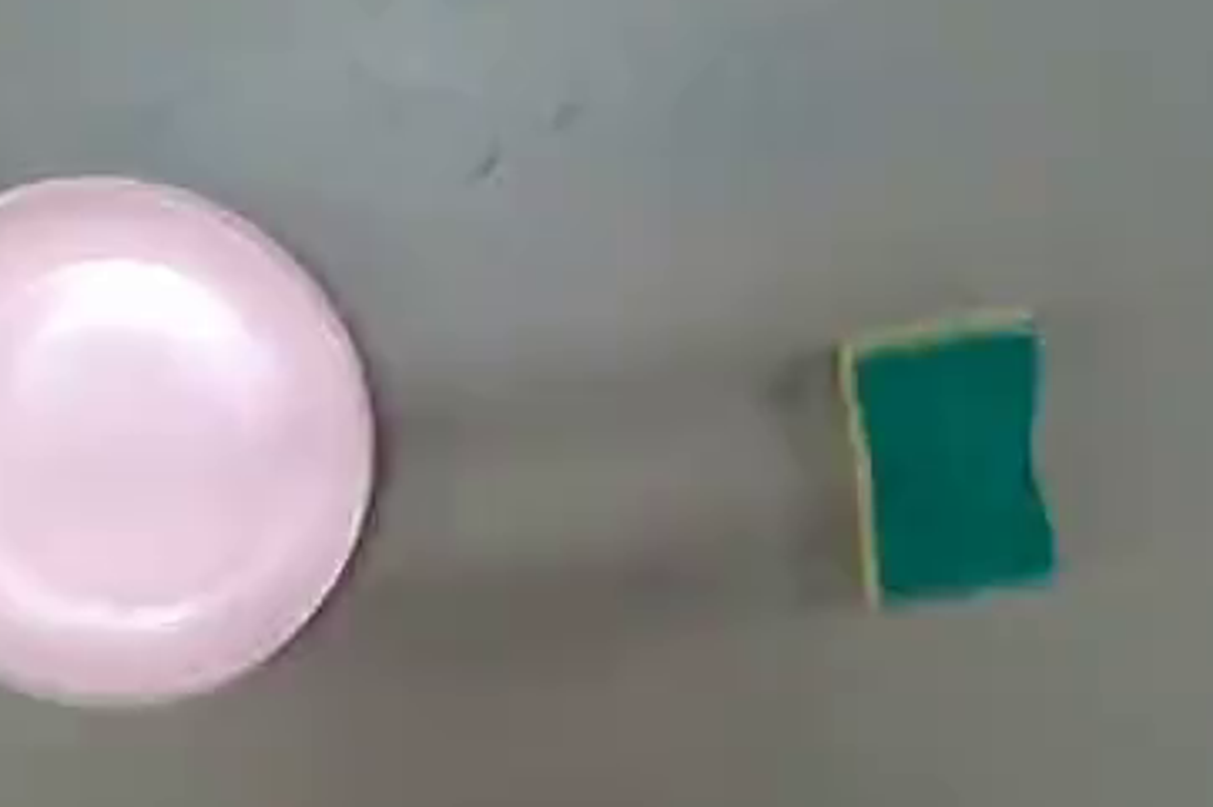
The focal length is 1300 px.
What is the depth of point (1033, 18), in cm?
47.1
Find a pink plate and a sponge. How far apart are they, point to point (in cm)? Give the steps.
Pink plate: at (108, 413), depth ≈ 50.1 cm
Sponge: at (936, 393), depth ≈ 47.7 cm
Gap across the image ≈ 31.1 cm
Depth gap = 50.1 - 47.7 = 2.4 cm
Straight-line distance = √(gap across the image² + depth gap²) = √(31.1² + 2.4²) = 31.2 cm
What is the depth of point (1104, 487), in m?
0.508
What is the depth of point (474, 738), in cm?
53.3
